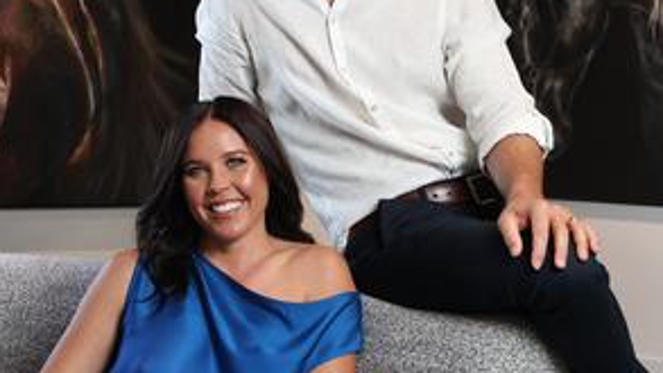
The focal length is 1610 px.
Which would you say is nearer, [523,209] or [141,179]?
[523,209]

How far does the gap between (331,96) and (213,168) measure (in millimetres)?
366

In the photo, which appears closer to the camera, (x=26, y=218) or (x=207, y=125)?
(x=207, y=125)

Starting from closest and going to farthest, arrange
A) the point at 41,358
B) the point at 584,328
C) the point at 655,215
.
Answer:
1. the point at 584,328
2. the point at 41,358
3. the point at 655,215

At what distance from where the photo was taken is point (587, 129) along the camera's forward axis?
7319 mm

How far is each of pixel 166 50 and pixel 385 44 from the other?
493 cm

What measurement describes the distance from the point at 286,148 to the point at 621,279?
4.43 meters

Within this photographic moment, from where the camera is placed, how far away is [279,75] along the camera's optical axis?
10.1 feet

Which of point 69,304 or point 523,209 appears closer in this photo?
point 523,209

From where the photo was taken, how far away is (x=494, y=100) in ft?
9.62

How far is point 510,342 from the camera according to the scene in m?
2.65

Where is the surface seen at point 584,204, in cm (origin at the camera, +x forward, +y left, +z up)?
(745, -117, -8)

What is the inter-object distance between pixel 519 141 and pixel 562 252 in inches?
14.0

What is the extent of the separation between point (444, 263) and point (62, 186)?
4988 mm

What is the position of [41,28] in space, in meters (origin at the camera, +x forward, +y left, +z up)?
(7.34, 1.32, 0.72)

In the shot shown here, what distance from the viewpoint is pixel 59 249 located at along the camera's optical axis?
24.9 feet

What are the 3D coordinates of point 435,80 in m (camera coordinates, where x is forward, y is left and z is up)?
(3.05, -0.20, 0.20)

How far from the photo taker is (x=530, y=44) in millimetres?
7539

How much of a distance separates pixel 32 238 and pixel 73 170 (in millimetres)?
367

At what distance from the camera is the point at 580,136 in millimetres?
7355

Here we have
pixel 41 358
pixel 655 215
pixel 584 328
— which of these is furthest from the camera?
pixel 655 215

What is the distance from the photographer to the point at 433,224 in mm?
2788

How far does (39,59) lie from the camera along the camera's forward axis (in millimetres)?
7339
